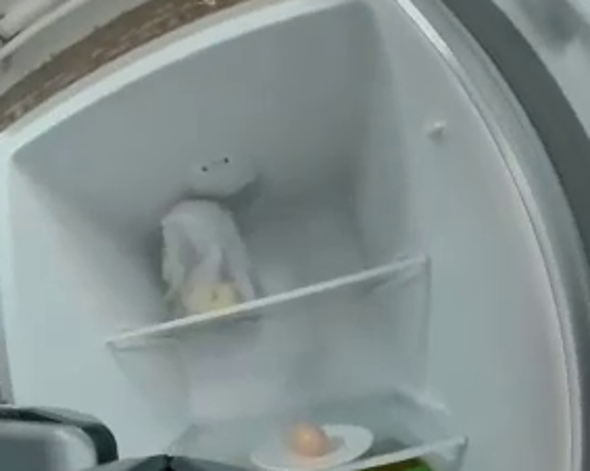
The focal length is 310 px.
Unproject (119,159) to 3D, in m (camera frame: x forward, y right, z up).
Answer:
(0.349, -0.205, 0.103)

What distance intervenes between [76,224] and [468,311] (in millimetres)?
470

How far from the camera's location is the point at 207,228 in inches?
17.98

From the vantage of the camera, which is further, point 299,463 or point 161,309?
point 161,309

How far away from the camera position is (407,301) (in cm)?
43.8

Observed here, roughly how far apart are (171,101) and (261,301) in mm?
236

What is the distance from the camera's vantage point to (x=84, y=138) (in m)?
0.297

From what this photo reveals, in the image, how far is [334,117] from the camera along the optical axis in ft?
1.384

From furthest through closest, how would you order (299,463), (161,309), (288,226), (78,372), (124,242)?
1. (288,226)
2. (161,309)
3. (124,242)
4. (299,463)
5. (78,372)

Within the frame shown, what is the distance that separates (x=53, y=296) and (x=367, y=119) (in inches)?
16.84

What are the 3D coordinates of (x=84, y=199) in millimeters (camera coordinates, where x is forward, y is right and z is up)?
(380, -286, 65)

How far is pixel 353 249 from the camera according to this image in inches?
25.16

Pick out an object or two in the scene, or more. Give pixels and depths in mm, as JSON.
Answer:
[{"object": "plate", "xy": [349, 442], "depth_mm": 346}]

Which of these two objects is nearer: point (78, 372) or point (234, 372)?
point (78, 372)

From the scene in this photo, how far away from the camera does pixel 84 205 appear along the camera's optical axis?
387 millimetres

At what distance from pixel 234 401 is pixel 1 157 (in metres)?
0.576

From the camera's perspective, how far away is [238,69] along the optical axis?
0.313 metres

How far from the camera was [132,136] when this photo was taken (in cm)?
32.9
